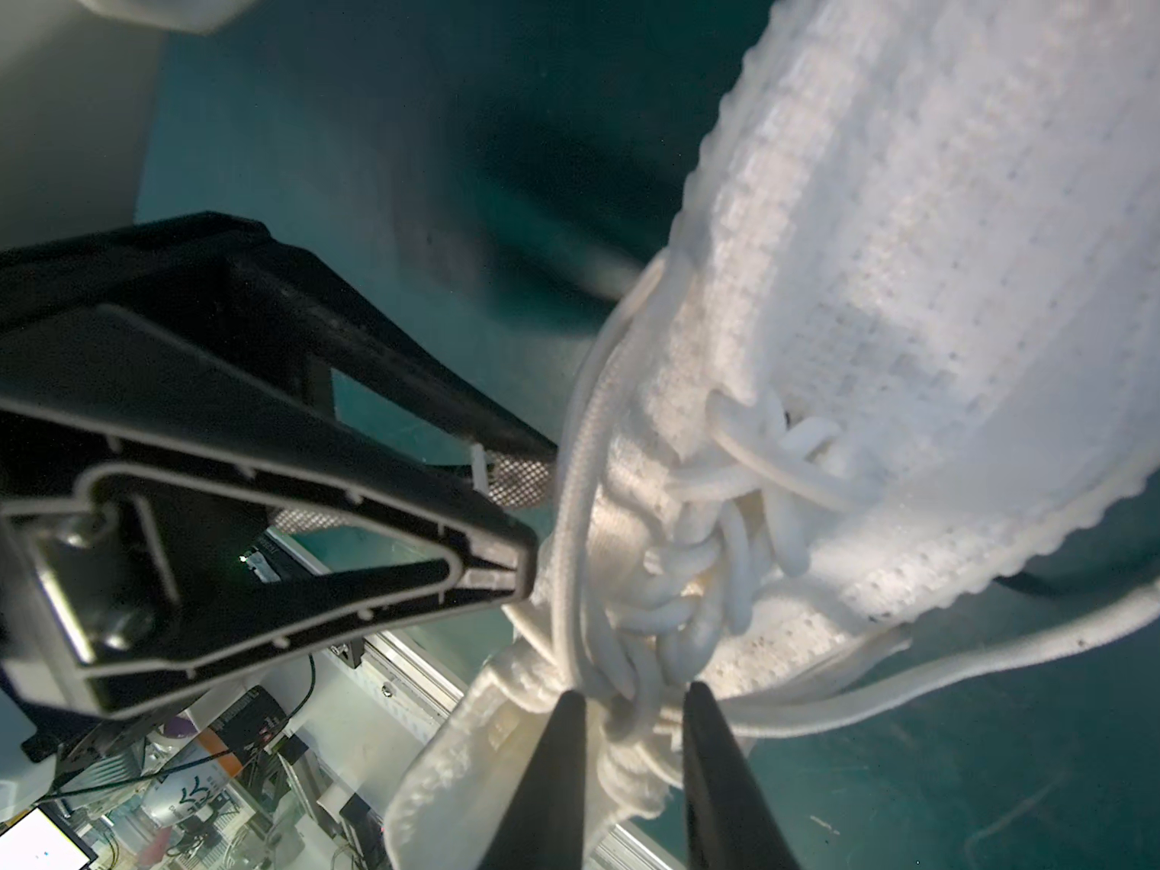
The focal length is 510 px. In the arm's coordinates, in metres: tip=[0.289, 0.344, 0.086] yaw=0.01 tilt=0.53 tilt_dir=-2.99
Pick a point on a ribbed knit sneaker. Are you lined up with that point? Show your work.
Ribbed knit sneaker: at (959, 277)
Going straight down, the gripper lands at: (627, 701)
Offset right in the image ≈ 0.034 m
Offset up in the image ≈ 0.070 m
Image right, in the arm's axes = (cos(yaw), sin(yaw)) = (cos(0.01), sin(0.01)) = (1.000, 0.010)
Image up, in the arm's axes = (-sin(yaw), cos(yaw)) = (-0.010, 1.000)
Move = offset right × image right + offset up × image up = 0.034 × (1.000, 0.010) + 0.070 × (-0.010, 1.000) = (0.033, 0.070) m
Target = tip + move = (0.289, 0.344) + (0.033, 0.070) = (0.322, 0.414) m
Length of the move = √(0.033² + 0.070²) = 0.077 m
Lined up (within 0.02 m)? 0.077 ≥ 0.02, so no
